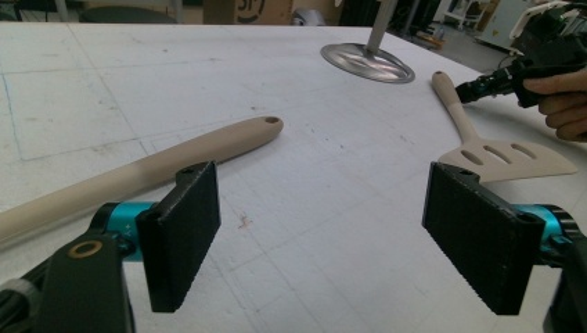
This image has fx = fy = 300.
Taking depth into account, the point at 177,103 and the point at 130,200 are 12 centimetres apart.
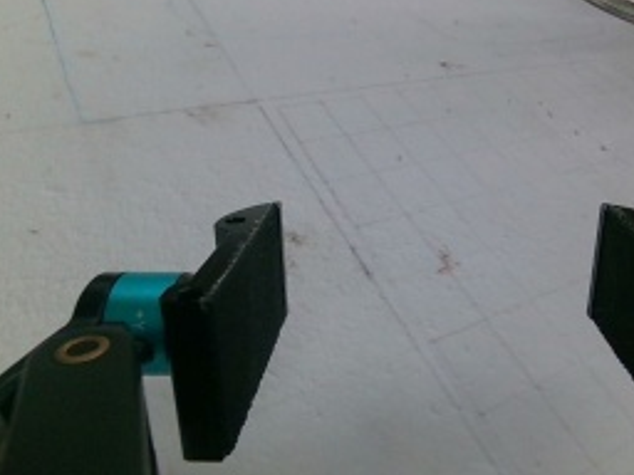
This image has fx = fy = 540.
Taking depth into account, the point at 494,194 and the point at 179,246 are 12 centimetres apart.
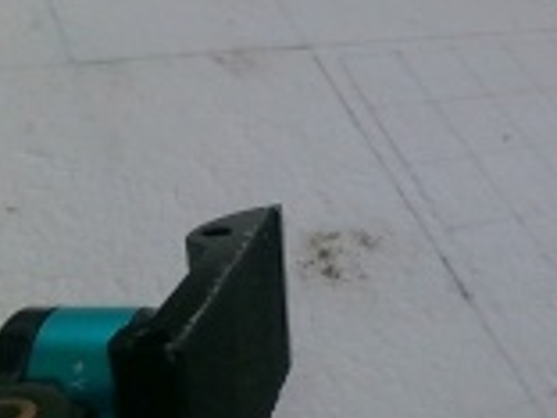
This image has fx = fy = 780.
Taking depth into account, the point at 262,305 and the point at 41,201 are 9 centimetres apart.
